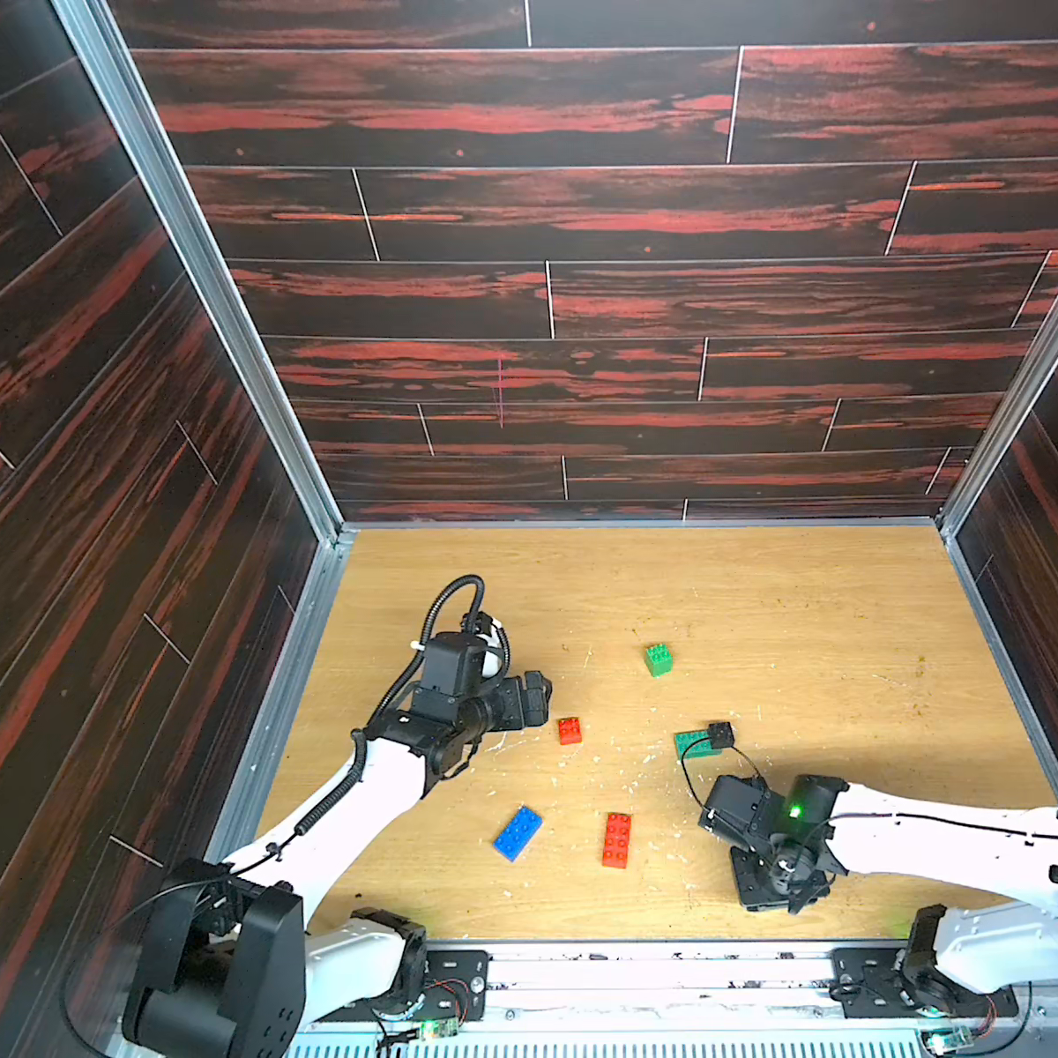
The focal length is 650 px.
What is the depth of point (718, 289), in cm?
89.4
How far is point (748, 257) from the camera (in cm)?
86.1
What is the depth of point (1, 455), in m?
0.589
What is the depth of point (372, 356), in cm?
98.3
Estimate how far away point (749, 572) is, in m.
1.164
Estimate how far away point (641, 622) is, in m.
1.085
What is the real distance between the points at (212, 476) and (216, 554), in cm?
10.9
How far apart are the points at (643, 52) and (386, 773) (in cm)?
78.6
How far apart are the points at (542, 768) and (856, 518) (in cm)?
74.1
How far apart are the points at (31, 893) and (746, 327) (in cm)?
105.8
